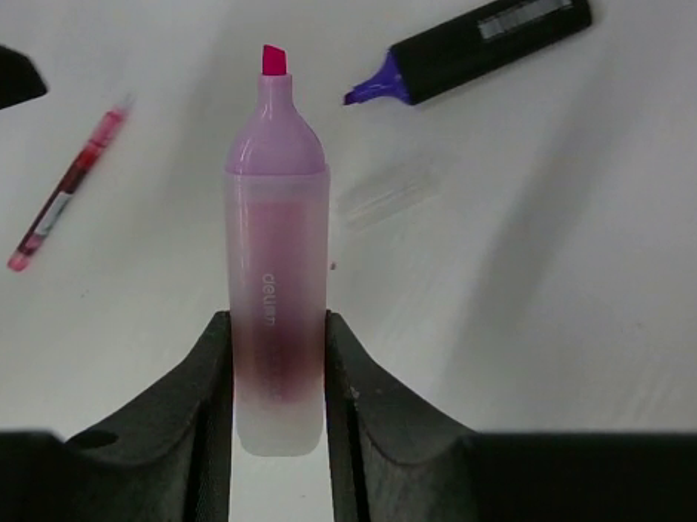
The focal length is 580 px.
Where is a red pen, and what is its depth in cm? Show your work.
Position in the image: (107, 128)
Opposite edges: (13, 268), (128, 98)
Size in pixels = sqrt((128 - 13)^2 + (268 - 98)^2) = 205 px
Actual size ≈ 12.1 cm
Depth = focal length * actual size / size in pixels = 580 * 12.1 / 205 = 34.2 cm
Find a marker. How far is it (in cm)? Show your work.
Position in the image: (513, 27)
Opposite edges: (452, 19), (477, 78)
Size in pixels = sqrt((477 - 452)^2 + (78 - 19)^2) = 64 px
Actual size ≈ 2.6 cm
Depth = focal length * actual size / size in pixels = 580 * 2.6 / 64 = 23.6 cm
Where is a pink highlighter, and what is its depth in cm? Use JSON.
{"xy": [276, 171], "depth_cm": 12.0}
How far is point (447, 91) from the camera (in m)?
0.24
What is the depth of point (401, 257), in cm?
24.5
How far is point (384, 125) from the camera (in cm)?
25.2
